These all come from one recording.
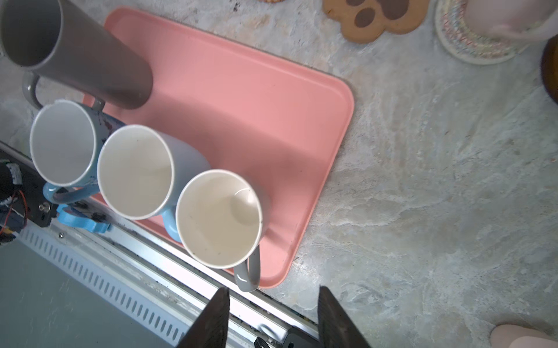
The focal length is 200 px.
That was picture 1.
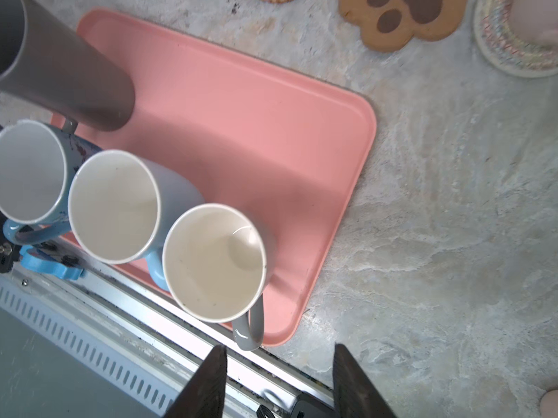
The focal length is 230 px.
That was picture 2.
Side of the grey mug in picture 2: left.
